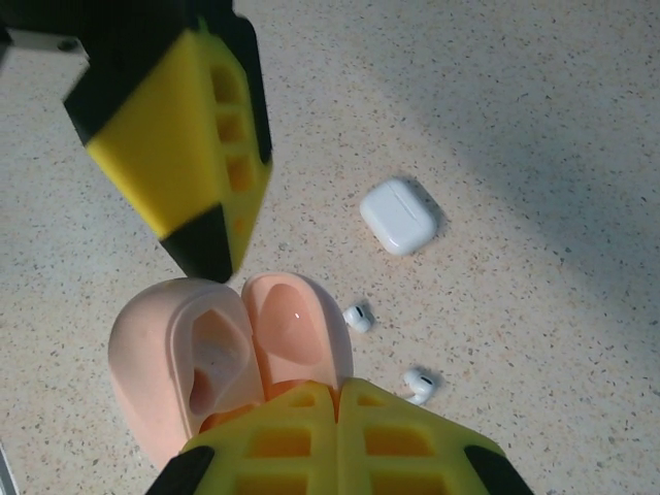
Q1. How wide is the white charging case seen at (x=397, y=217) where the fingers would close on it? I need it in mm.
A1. I'd say 43 millimeters.

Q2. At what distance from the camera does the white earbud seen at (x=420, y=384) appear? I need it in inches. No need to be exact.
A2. Roughly 11 inches.

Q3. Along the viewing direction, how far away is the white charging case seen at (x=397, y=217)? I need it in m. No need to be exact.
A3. I'd say 0.31 meters.

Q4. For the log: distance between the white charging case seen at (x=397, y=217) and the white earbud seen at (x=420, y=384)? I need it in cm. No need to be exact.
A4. About 12 centimeters, straight-line.

